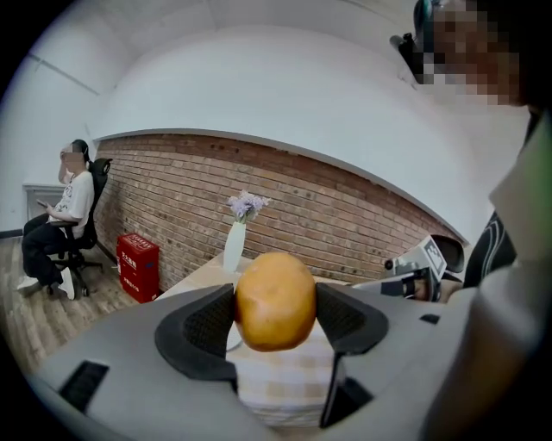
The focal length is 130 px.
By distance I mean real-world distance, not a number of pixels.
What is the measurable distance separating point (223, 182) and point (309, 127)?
634 millimetres

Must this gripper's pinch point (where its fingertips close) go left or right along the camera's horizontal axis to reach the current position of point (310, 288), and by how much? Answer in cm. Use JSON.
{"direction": "right", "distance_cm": 1.8}

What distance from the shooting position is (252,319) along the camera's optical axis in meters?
0.072

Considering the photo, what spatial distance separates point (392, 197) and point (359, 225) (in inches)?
15.32

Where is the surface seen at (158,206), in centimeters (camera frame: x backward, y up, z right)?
(-83.3, 11.3, -94.4)

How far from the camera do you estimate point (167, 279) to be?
0.871 meters

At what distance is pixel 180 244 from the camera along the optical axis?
84.4 centimetres

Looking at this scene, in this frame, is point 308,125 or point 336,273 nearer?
point 308,125

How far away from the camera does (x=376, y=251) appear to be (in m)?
0.830

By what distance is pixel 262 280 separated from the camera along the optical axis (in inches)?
3.43

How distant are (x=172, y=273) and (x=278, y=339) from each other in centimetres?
121.9

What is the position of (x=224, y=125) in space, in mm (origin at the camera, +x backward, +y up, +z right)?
(-660, 580, -313)

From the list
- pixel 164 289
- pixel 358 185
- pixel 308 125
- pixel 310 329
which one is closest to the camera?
pixel 310 329

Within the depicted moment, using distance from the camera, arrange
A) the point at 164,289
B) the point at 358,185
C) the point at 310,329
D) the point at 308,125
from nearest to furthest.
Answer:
the point at 310,329 < the point at 308,125 < the point at 358,185 < the point at 164,289

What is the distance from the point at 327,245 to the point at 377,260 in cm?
45.7

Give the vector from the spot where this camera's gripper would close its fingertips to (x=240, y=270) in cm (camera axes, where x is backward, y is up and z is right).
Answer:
(-44.7, -17.2, -17.0)

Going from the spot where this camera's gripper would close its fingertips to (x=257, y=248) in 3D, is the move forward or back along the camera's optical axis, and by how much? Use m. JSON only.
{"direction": "forward", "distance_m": 0.726}

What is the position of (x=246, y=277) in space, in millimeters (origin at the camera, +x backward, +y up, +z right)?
(-93, -44, -23)

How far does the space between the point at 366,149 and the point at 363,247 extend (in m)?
0.668

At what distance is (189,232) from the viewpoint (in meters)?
0.838

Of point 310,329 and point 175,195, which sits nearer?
point 310,329

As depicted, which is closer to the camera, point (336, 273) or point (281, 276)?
point (281, 276)

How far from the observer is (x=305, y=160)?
802 mm

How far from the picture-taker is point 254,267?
97mm

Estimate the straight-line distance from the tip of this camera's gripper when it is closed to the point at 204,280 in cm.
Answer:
42.0

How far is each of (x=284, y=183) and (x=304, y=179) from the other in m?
0.136

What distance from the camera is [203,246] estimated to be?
841 millimetres
